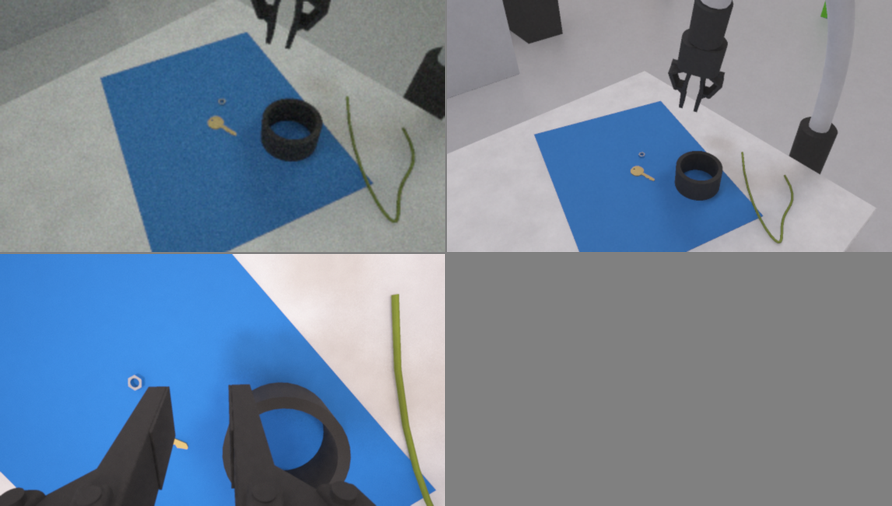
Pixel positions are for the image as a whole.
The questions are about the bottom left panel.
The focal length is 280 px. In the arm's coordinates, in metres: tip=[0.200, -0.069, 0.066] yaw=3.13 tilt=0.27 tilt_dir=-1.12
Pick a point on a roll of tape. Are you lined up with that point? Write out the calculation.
Roll of tape: at (330, 448)
Going straight down, the gripper lands at: (234, 360)
Error right in the picture ≈ 0.078 m
Error up in the picture ≈ -0.068 m
Picture right, in the arm's axes = (cos(yaw), sin(yaw)) = (cos(3.13), sin(3.13)) = (-1.000, 0.012)
Picture up, in the arm's axes = (-sin(yaw), cos(yaw)) = (-0.012, -1.000)
Move = error right × picture right + error up × picture up = 0.078 × (-1.000, 0.012) + (-0.068) × (-0.012, -1.000) = (-0.077, 0.069) m
Target = tip + move = (0.200, -0.069) + (-0.077, 0.069) = (0.123, 0.000) m
Length of the move = √((-0.077)² + 0.069²) = 0.103 m
Lined up (within 0.02 m)? 0.103 ≥ 0.02, so no
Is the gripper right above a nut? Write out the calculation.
Nut: at (132, 384)
Going straight down, the gripper lands at: (234, 360)
Error right in the picture ≈ -0.097 m
Error up in the picture ≈ -0.020 m
Picture right, in the arm's axes = (cos(yaw), sin(yaw)) = (cos(3.13), sin(3.13)) = (-1.000, 0.012)
Picture up, in the arm's axes = (-sin(yaw), cos(yaw)) = (-0.012, -1.000)
Move = error right × picture right + error up × picture up = -0.097 × (-1.000, 0.012) + (-0.020) × (-0.012, -1.000) = (0.097, 0.019) m
Target = tip + move = (0.200, -0.069) + (0.097, 0.019) = (0.297, -0.050) m
Length of the move = √(0.097² + 0.019²) = 0.099 m
Lined up (within 0.02 m)? 0.099 ≥ 0.02, so no
